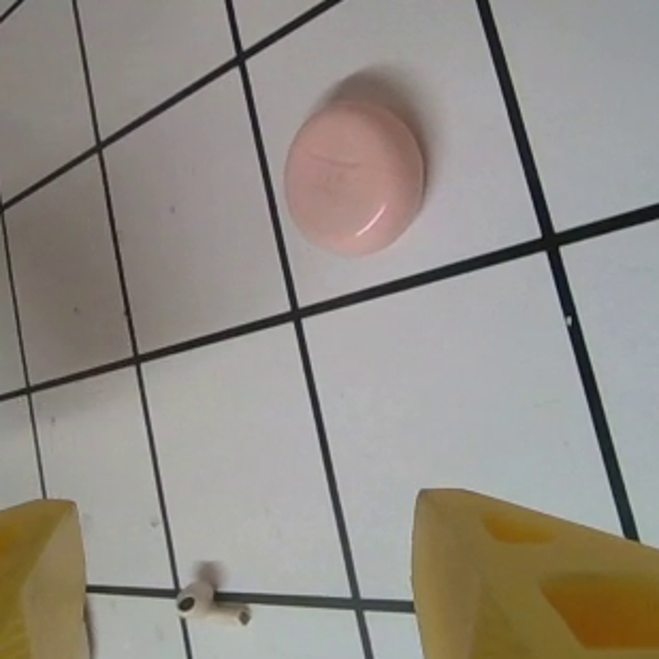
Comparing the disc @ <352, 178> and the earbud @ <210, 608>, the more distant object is the earbud.
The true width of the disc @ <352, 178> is 4.6 centimeters.
